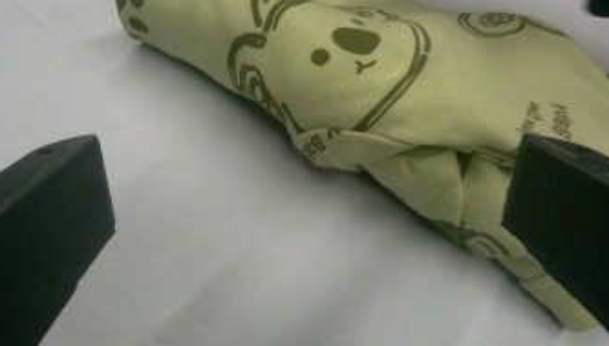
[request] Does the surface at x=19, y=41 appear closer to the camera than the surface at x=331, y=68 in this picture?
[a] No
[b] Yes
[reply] [a]
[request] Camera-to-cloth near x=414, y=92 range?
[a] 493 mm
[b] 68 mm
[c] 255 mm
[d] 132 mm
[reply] [d]
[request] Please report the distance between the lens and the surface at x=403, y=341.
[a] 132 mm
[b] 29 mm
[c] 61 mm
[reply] [a]
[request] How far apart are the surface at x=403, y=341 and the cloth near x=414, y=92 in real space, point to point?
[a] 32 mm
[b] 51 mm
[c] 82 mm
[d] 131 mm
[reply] [c]
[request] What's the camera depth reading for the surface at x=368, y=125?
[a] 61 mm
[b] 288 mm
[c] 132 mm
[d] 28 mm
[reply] [c]
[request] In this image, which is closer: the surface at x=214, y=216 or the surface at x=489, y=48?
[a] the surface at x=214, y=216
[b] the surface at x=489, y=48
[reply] [a]
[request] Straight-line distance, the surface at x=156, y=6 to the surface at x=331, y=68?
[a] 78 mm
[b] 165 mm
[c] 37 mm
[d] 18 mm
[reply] [a]
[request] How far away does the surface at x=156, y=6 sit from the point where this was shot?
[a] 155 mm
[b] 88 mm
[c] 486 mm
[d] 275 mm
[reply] [a]
